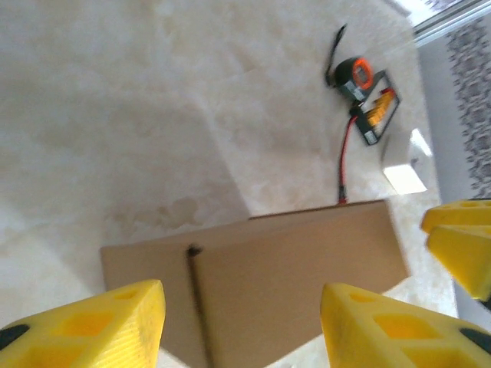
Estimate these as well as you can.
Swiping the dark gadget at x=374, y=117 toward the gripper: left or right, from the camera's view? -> left
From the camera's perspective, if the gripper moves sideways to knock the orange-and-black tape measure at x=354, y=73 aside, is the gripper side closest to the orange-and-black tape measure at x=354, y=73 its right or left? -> right
